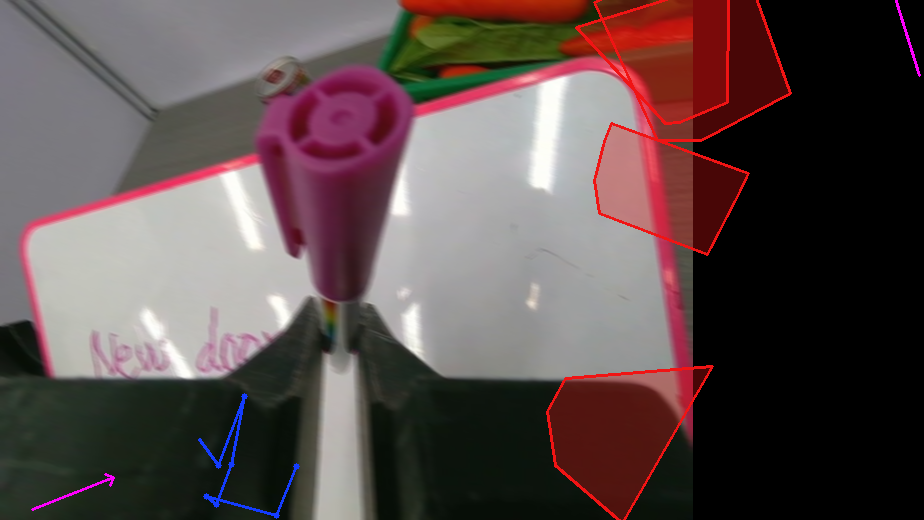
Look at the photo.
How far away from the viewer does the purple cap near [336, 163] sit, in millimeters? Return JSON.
{"value_mm": 44}
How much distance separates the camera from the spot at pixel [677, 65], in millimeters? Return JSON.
{"value_mm": 305}
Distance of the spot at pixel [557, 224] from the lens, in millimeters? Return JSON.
{"value_mm": 195}
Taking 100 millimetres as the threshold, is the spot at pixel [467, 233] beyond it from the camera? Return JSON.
{"value": true}
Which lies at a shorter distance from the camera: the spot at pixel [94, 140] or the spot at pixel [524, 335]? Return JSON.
{"value": "spot at pixel [524, 335]"}
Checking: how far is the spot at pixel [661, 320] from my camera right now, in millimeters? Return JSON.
{"value_mm": 184}
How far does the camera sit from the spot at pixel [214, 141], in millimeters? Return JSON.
{"value_mm": 678}
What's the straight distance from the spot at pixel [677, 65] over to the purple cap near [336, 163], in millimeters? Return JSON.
{"value_mm": 378}
